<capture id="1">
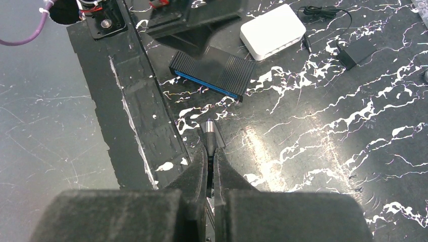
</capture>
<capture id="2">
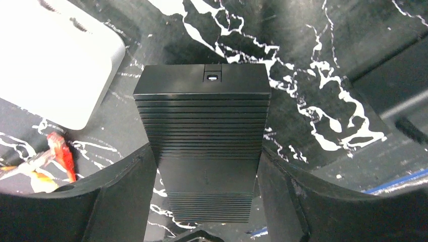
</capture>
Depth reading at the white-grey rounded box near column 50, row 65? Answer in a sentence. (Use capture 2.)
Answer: The estimated depth of the white-grey rounded box near column 50, row 65 from the camera is 0.117 m.
